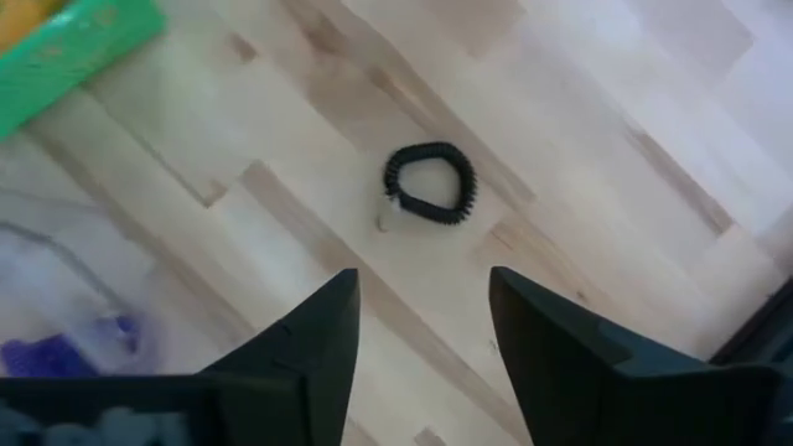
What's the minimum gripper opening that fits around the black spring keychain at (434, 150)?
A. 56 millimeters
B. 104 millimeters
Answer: A
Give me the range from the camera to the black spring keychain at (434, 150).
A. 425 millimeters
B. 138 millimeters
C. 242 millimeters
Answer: C
